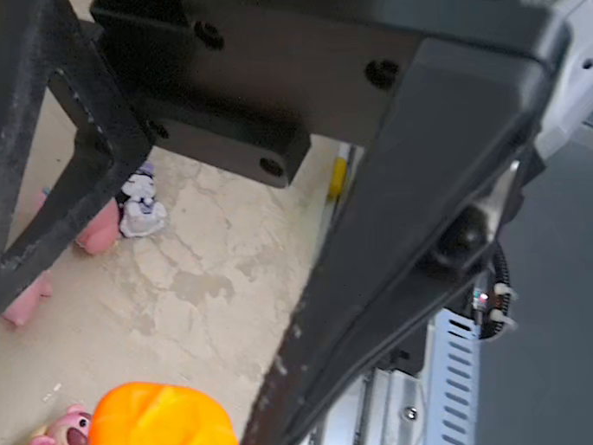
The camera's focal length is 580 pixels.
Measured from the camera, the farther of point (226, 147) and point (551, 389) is point (551, 389).
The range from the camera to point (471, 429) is 17.5 in.
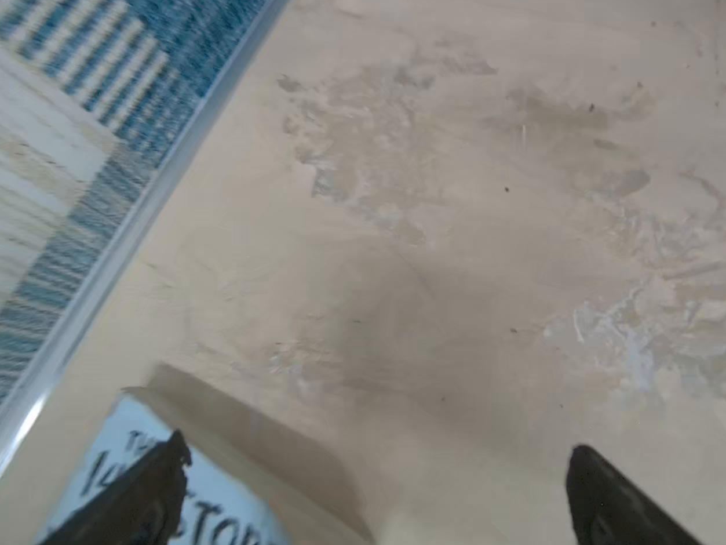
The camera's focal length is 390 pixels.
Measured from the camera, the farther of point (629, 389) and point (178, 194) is point (178, 194).
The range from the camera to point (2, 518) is 7.9 in.
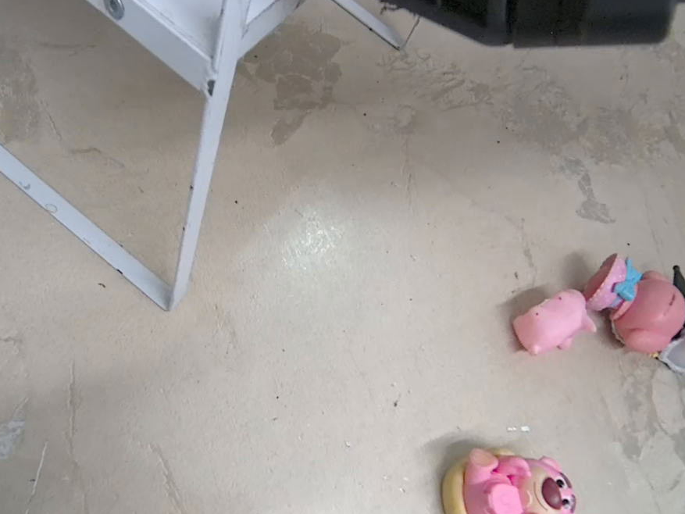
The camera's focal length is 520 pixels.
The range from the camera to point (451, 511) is 11.0 in.
